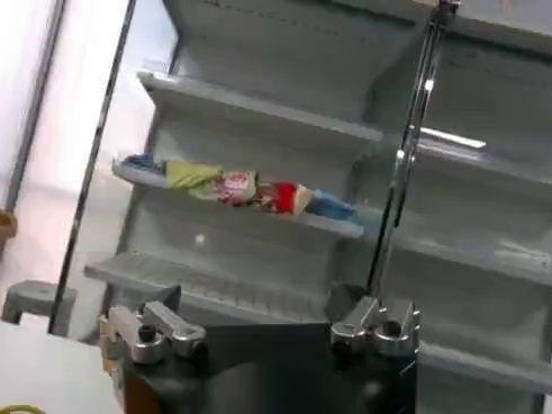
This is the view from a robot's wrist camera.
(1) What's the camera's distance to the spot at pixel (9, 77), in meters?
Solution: ~1.833 meters
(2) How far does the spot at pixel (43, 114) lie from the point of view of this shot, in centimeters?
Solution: ~182.9 centimeters
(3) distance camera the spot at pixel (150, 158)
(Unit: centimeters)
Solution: ~133.8 centimeters
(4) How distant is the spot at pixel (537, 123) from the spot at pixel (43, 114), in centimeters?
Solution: ~221.7 centimeters
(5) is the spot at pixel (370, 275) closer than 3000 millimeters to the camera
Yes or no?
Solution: yes
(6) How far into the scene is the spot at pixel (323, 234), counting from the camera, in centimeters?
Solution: ~161.9 centimeters
